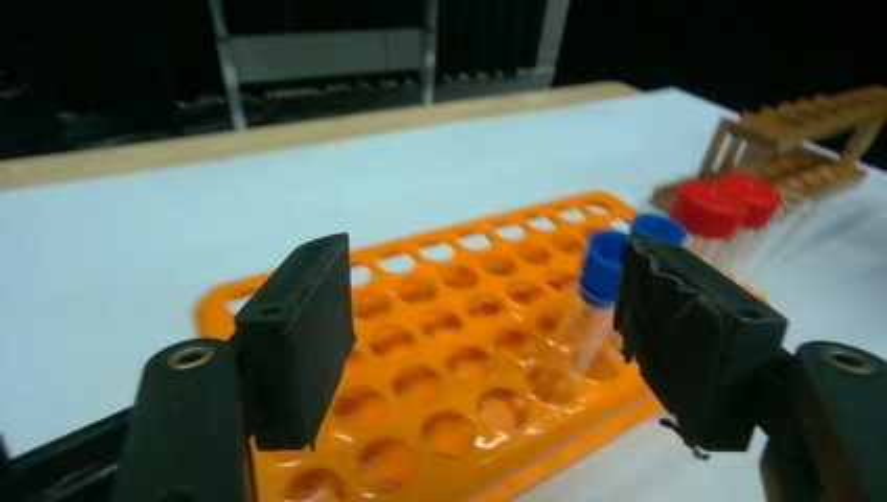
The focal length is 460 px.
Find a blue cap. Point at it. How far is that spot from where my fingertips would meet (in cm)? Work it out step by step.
Where the fingertips would meet: at (482, 282), depth ≈ 11.4 cm
Blue cap: at (601, 268), depth ≈ 12.3 cm
Forward = object depth − fingertip depth = 12.3 − 11.4 = 0.9 cm
Right of the fingertips ≈ 3.3 cm
Down from the fingertips ≈ -0.3 cm
Distance = √(forward² + right² + down²) = √(0.9² + 3.3² + (-0.3)²) = 3.4 cm
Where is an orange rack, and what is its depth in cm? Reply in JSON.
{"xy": [442, 431], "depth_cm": 15.7}
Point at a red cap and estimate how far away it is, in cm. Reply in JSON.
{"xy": [706, 208], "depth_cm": 13.9}
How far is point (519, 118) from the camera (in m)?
0.511
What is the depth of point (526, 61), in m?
2.629
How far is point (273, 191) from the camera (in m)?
0.350
